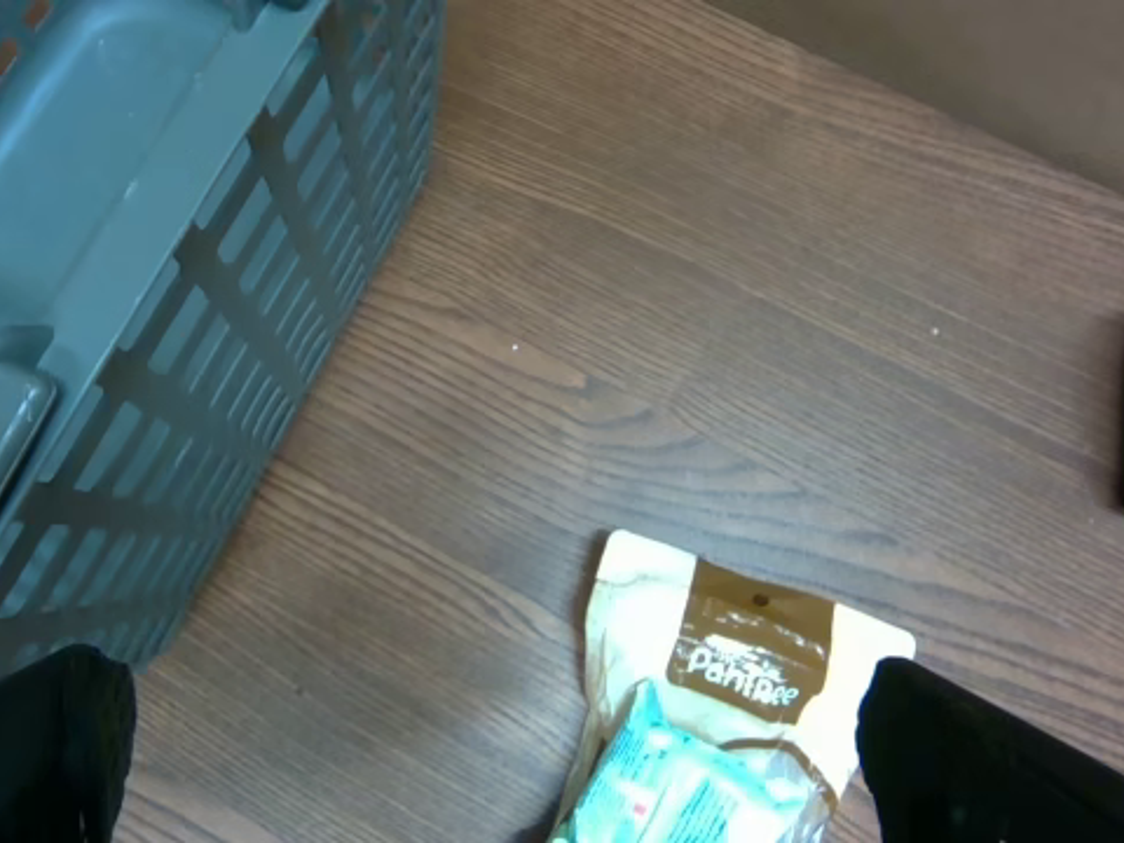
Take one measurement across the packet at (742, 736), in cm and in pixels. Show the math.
True size: about 12.6 cm
Edge pixels: (586, 684), (850, 772)
Apparent size = sqrt((850 - 586)^2 + (772 - 684)^2) = 278 px
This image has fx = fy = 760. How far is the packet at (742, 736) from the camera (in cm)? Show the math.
Distance from the camera = focal length * true size / apparent size = 760 * 12.6 / 278 = 34.4 cm
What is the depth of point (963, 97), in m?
0.449
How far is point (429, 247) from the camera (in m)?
0.440
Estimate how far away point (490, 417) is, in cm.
41.9
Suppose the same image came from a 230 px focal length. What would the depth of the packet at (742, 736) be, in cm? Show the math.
Distance from the camera = focal length * true size / apparent size = 230 * 12.6 / 278 = 10.4 cm
